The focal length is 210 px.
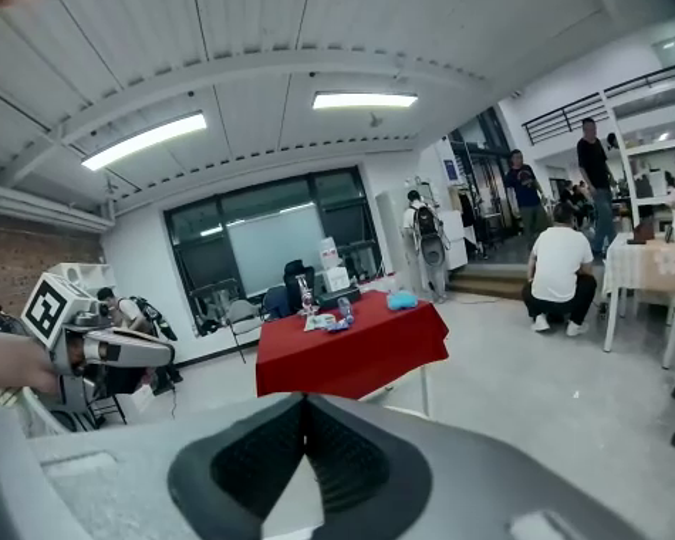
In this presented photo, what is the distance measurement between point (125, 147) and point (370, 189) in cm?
362.8

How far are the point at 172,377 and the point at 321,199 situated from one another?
3780mm

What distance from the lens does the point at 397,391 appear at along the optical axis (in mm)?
1483

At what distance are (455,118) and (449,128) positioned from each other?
21.5cm

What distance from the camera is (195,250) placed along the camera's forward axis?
314.8 cm

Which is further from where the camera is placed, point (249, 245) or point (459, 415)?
point (249, 245)

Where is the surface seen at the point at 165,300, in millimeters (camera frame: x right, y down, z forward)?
(-2646, 435, 2659)

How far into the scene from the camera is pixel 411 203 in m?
3.175

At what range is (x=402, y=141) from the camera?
404.7cm

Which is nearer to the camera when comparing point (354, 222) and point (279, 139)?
point (279, 139)

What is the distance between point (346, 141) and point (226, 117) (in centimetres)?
219.6

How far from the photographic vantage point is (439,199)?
391.2 cm

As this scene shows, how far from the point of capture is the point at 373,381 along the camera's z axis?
0.859 m

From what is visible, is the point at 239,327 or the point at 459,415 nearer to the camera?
the point at 459,415

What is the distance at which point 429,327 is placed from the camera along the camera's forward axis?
3.109 ft

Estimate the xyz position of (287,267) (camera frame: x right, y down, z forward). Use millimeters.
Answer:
(-673, -35, 2870)

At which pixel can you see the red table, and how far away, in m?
(354, 346), 0.846 m

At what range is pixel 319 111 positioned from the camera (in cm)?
250.9
